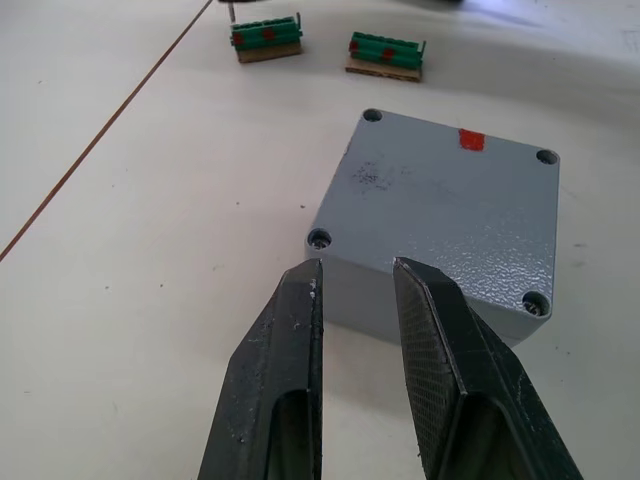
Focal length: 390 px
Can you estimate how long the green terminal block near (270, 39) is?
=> 0.046 meters
